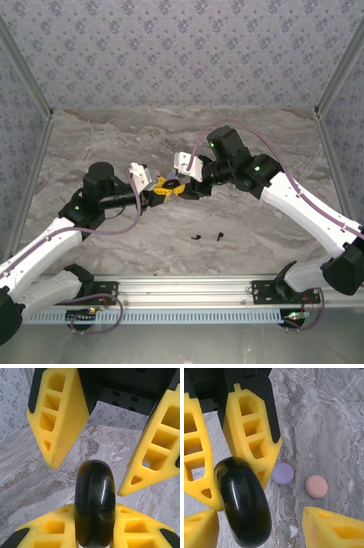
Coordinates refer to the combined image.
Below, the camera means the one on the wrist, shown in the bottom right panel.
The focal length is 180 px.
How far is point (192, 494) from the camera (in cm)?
9.2
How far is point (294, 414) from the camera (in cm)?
49.1
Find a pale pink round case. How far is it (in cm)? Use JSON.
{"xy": [316, 486], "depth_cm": 37.8}
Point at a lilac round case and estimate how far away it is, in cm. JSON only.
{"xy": [281, 473], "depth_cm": 37.8}
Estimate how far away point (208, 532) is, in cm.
7.8
